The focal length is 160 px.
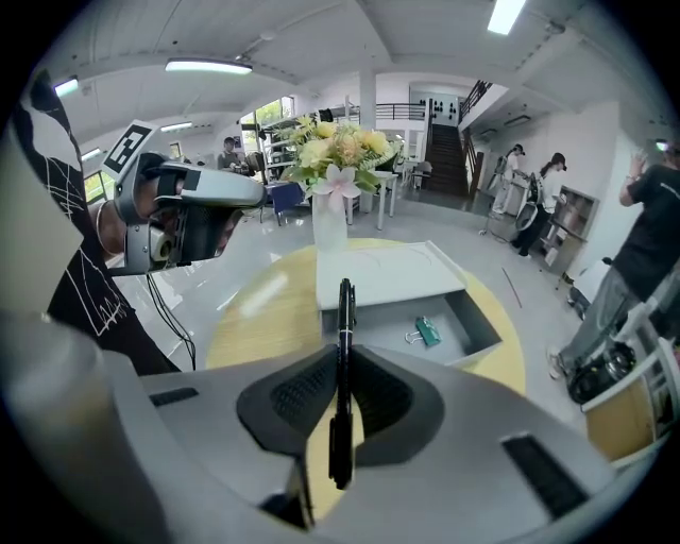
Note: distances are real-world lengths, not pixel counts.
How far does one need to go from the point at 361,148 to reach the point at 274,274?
1.076 feet

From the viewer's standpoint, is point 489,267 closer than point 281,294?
No

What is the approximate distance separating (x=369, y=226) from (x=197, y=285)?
2.433 metres

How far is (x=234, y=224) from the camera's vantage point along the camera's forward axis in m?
0.164

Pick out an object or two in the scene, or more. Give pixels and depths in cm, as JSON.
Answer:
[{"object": "slim black pen", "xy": [343, 315], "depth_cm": 12.0}]

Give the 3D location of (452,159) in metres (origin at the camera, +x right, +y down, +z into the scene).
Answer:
(2.920, -2.952, 3.420)

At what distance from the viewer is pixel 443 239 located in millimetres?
2062

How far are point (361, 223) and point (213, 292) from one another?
2.206 metres

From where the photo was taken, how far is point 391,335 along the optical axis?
0.234 metres

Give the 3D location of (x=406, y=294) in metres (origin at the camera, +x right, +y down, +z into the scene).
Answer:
(0.085, 0.038, 0.214)

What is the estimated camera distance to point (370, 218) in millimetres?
2691

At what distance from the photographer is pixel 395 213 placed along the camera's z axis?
9.476 feet

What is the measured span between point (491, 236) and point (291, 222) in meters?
3.525

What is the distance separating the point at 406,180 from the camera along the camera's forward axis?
152.64 inches

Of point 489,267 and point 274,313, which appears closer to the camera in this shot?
point 274,313

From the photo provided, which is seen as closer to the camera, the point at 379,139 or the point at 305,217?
the point at 379,139

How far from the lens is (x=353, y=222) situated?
2557 millimetres

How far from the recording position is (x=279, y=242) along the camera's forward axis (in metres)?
2.098
